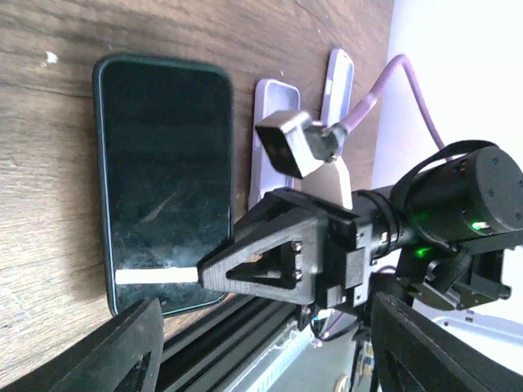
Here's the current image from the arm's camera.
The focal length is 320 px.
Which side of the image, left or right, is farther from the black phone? right
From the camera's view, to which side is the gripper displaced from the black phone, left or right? right
